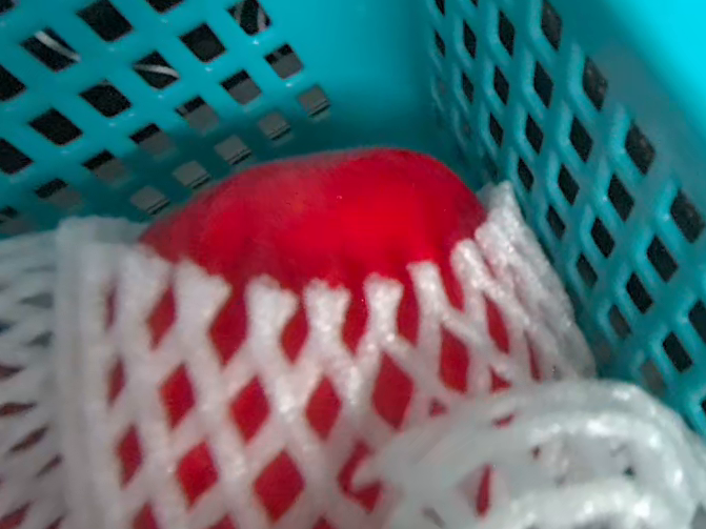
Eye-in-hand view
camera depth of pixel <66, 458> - 13.4 cm
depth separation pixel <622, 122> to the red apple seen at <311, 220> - 3.6 cm
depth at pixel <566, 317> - 13.0 cm
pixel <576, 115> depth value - 10.7 cm
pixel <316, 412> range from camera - 11.9 cm
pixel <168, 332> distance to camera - 12.8 cm
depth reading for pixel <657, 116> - 8.4 cm
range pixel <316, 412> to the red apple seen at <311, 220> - 3.1 cm
